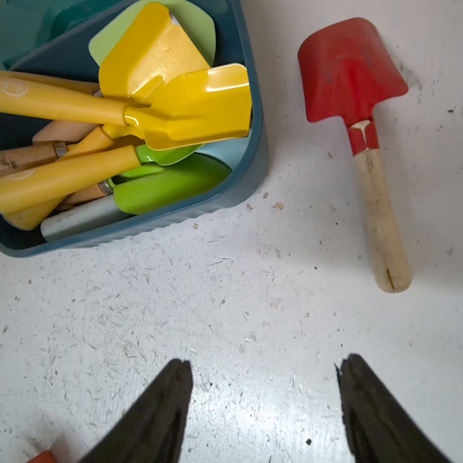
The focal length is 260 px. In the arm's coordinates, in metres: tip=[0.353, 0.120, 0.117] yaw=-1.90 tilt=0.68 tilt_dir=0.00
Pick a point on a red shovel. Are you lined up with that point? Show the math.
Red shovel: pixel (348, 76)
Going straight down, the gripper lands at: (296, 322)
Offset right in the picture: about 0.044 m
Offset up in the picture: about 0.166 m
Picture right, in the arm's axes = (cos(yaw), sin(yaw)) = (cos(-1.90), sin(-1.90)) = (-0.323, -0.946)
Picture up, in the arm's axes = (-sin(yaw), cos(yaw)) = (0.946, -0.323)
Move = offset right * picture right + offset up * picture up = 0.044 * (-0.323, -0.946) + 0.166 * (0.946, -0.323) = (0.143, -0.095) m
Target = tip + move = (0.353, 0.120) + (0.143, -0.095) = (0.496, 0.025) m
Distance to move = sqrt(0.143^2 + (-0.095)^2) = 0.172 m
Lined up (within 0.02 m)? 0.172 >= 0.02, so no
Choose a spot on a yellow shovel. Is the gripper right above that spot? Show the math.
Yellow shovel: pixel (187, 108)
Going straight down, the gripper lands at: (296, 322)
Offset right in the picture: about -0.080 m
Offset up in the picture: about 0.157 m
Picture right, in the arm's axes = (cos(yaw), sin(yaw)) = (cos(-1.90), sin(-1.90)) = (-0.323, -0.946)
Picture up, in the arm's axes = (-sin(yaw), cos(yaw)) = (0.946, -0.323)
Move = offset right * picture right + offset up * picture up = -0.080 * (-0.323, -0.946) + 0.157 * (0.946, -0.323) = (0.174, 0.025) m
Target = tip + move = (0.353, 0.120) + (0.174, 0.025) = (0.527, 0.145) m
Distance to move = sqrt(0.174^2 + 0.025^2) = 0.176 m
Lined up (within 0.02 m)? 0.176 >= 0.02, so no
